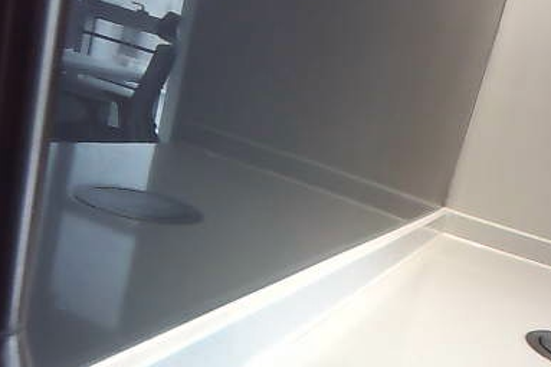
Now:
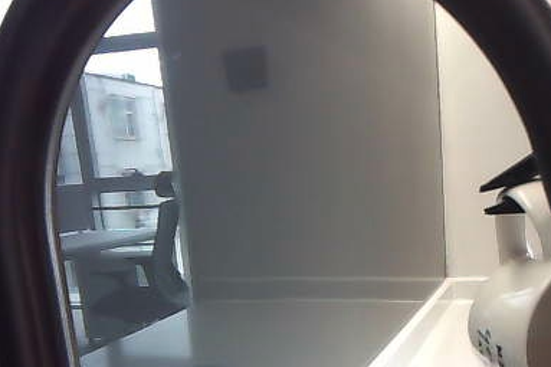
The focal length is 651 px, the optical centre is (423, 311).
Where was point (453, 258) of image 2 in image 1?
[456, 190]
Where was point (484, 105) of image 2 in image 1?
[544, 39]
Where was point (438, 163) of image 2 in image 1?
[477, 81]
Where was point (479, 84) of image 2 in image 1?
[548, 14]
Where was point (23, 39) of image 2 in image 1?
out of view
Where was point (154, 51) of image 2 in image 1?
out of view
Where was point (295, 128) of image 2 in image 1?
out of view
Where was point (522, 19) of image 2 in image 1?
out of view
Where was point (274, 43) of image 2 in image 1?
out of view
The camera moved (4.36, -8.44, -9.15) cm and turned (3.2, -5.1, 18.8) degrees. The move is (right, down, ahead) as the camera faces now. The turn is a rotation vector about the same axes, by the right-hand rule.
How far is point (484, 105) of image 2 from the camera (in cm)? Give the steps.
In image 1: (544, 39)
Lens distortion: small
Corrected for the turn = (544, 39) rotated by (-3.2, 5.1, -18.8) degrees = (512, 43)
Disparity in y = 43 − 105 = -62 px
Pixels from centre = 43 − 311 = -268 px
Depth = (focal length × move down − pixels from centre × move ahead) ÷ disparity = (651 × (-8.44) − (-268) × (-9.15)) ÷ (-62) = (-5494.44 − 2452.2) ÷ (-62) = -7946.64 ÷ (-62) = 128.2 cm
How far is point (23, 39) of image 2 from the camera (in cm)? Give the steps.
In image 1: out of view, so can't triangulate
Depth by eye ≈ 17.9 cm
